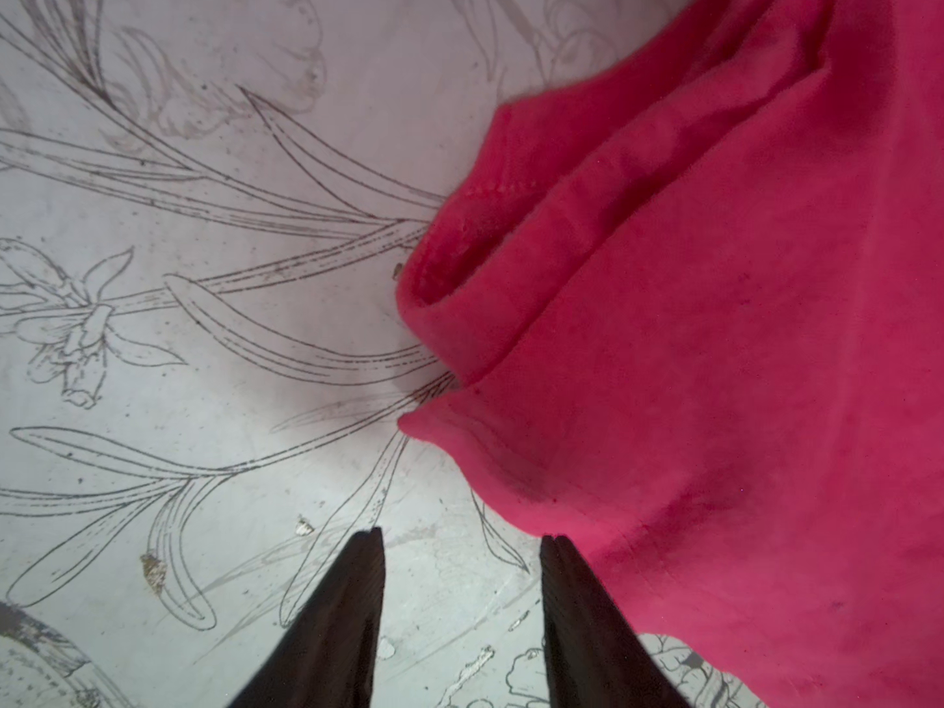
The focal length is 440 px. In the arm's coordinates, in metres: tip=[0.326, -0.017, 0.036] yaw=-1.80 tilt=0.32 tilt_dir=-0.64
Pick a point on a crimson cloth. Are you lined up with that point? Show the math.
Crimson cloth: at (754, 283)
Where the gripper would land: (453, 485)
Error right in the image ≈ 0.062 m
Error up in the image ≈ 0.056 m
Image right, in the arm's axes = (cos(yaw), sin(yaw)) = (cos(-1.80), sin(-1.80)) = (-0.227, -0.974)
Image up, in the arm's axes = (-sin(yaw), cos(yaw)) = (0.974, -0.227)
Move = error right × image right + error up × image up = 0.062 × (-0.227, -0.974) + 0.056 × (0.974, -0.227) = (0.040, -0.073) m
Goal = tip + move = (0.326, -0.017) + (0.040, -0.073) = (0.366, -0.090) m
Length of the move = √(0.040² + (-0.073)²) = 0.083 m
Lined up (within 0.02 m)? 0.083 ≥ 0.02, so no
